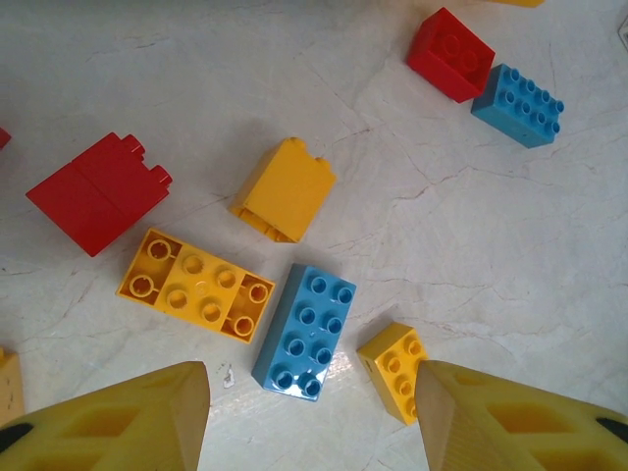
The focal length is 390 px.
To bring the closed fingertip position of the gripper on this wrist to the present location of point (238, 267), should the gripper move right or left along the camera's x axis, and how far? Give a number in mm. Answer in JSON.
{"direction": "left", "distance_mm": 33}

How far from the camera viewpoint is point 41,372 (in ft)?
0.536

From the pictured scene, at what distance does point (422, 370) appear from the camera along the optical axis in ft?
0.290

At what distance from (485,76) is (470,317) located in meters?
0.159

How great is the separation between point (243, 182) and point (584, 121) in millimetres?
298

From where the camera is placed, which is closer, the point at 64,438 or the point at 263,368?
the point at 64,438

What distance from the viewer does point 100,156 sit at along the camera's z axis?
0.477 ft

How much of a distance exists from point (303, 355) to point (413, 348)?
0.068m

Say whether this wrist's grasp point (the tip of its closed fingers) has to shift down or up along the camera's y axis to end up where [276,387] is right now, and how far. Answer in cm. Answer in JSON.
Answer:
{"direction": "down", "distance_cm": 3.6}

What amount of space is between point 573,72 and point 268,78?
26.7 centimetres

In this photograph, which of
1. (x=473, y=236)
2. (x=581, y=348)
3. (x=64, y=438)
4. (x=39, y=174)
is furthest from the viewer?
(x=581, y=348)

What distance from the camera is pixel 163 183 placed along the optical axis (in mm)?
158

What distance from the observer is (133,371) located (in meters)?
0.178

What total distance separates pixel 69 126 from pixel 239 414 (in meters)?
0.160

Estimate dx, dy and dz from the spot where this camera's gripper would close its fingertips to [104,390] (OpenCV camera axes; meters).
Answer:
(-0.040, -0.005, -0.019)

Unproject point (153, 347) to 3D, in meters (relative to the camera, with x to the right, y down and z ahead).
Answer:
(-0.073, 0.053, 0.182)

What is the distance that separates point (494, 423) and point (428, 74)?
8.95 inches

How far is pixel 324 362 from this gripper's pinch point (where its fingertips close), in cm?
10.4

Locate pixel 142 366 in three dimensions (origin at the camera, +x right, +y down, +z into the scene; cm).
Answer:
(-7.8, 6.1, 18.0)

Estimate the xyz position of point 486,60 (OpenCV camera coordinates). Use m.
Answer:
(0.113, -0.112, 0.242)

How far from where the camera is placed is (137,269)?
0.538 ft

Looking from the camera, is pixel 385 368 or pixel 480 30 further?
pixel 480 30

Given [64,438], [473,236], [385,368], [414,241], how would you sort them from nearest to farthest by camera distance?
[64,438] < [385,368] < [414,241] < [473,236]

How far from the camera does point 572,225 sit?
0.311m

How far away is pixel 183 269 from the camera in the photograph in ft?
0.543

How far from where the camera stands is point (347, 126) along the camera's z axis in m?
0.226

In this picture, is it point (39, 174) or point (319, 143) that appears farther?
point (319, 143)
